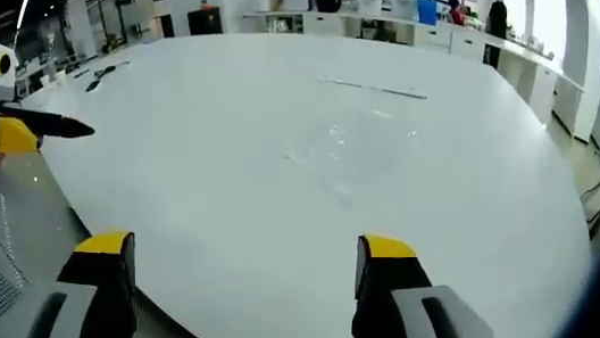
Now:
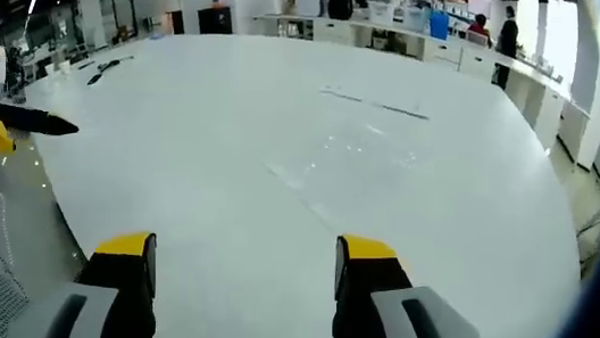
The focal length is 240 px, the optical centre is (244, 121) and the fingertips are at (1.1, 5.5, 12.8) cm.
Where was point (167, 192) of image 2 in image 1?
[181, 186]
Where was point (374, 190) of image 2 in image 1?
[382, 168]
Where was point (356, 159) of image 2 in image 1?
[361, 141]
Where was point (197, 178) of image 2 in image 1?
[208, 169]
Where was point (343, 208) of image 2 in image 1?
[353, 189]
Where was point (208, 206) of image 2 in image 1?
[222, 196]
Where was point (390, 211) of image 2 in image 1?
[399, 186]
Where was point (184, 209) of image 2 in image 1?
[199, 201]
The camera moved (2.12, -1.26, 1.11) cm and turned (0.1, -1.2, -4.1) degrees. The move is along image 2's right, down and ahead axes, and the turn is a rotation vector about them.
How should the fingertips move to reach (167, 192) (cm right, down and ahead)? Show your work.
Same point in image 1: (181, 186)
Lens distortion: too large to triangulate
Depth by eye ≈ 30.5 cm
Right of the camera ≈ -10.4 cm
Down from the camera ≈ 9.6 cm
Offset = (right, down, depth) - fingertips = (-10.4, 9.6, 30.5) - (1.1, 5.5, 12.8) = (-11.5, 4.1, 17.7) cm
Between the fingers? no
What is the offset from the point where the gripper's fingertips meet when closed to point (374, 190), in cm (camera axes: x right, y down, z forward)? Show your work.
Same point in image 1: (382, 168)
Lens distortion: too large to triangulate
Depth by eye ≈ 27.7 cm
Right of the camera ≈ 17.3 cm
Down from the camera ≈ 9.1 cm
Offset = (right, down, depth) - fingertips = (17.3, 9.1, 27.7) - (1.1, 5.5, 12.8) = (16.2, 3.6, 14.9) cm
Between the fingers? no
